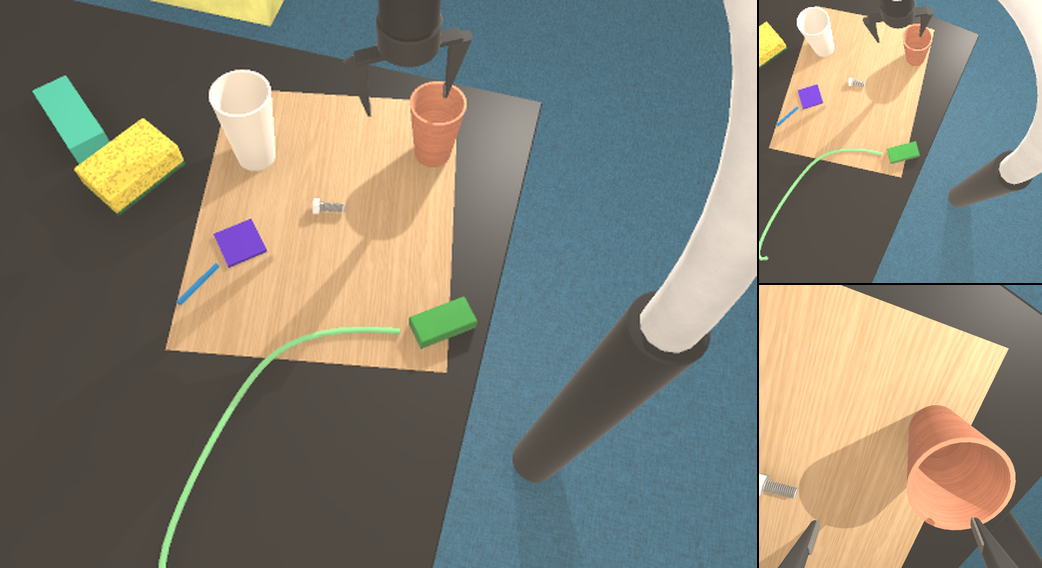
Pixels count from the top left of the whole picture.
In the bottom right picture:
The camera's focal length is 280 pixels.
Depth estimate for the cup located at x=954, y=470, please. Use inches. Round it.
9
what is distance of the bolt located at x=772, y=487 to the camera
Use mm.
258
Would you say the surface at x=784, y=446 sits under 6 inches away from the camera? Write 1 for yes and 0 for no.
0
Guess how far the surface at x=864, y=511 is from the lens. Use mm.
291
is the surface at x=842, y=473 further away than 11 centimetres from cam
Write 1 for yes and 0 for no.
1
